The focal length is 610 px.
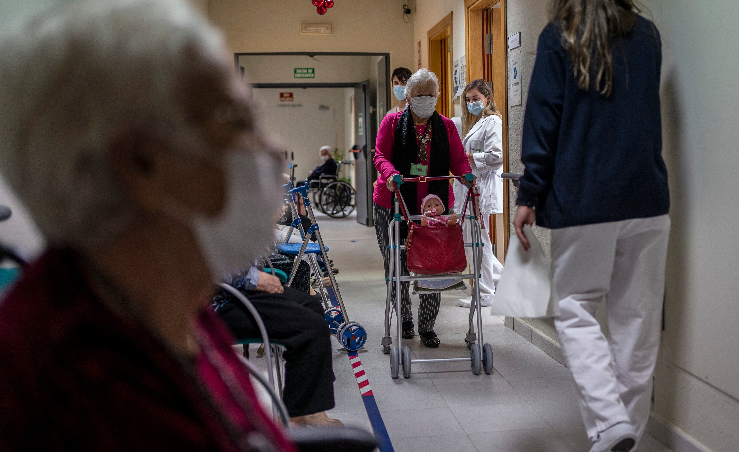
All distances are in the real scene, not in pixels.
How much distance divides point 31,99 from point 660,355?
219 cm

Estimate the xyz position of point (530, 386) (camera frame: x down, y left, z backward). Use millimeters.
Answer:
(739, -738, -2787)

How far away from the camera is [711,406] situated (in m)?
1.89

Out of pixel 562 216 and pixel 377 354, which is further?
pixel 377 354

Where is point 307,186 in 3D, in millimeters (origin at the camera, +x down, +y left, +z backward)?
(-208, 330, -3238)

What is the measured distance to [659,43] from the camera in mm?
1864

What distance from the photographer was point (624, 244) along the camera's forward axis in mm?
1858

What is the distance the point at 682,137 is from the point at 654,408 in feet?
3.26

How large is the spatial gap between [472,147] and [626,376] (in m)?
2.65

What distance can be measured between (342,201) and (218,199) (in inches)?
415

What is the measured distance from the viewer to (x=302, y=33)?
782 centimetres

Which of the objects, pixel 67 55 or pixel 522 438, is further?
pixel 522 438

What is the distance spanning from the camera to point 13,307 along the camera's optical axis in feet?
1.71

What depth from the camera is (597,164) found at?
181 cm

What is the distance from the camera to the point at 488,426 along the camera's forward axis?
240cm

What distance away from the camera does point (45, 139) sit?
523 millimetres

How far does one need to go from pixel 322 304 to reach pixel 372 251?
2808 millimetres

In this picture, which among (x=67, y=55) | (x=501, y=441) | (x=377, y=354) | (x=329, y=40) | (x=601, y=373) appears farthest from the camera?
(x=329, y=40)

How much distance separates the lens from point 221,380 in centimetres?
71

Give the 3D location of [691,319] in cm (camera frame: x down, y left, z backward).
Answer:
(30, -105, -197)

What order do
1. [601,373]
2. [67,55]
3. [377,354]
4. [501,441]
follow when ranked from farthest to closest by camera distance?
[377,354] > [501,441] > [601,373] > [67,55]

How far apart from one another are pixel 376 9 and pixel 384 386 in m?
6.25

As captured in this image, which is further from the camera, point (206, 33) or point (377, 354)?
point (377, 354)
